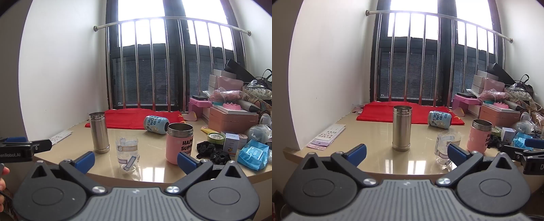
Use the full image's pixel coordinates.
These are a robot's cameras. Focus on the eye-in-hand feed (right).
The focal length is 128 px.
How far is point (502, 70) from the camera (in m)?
0.824
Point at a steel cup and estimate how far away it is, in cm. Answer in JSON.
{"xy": [402, 130], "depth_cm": 41.0}
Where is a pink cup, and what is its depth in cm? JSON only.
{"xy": [479, 136], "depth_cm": 38.3}
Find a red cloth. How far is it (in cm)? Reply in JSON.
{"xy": [384, 112], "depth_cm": 80.7}
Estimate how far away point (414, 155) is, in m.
0.409
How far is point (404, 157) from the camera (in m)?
0.393
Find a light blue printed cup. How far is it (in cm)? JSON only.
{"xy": [439, 119], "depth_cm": 62.5}
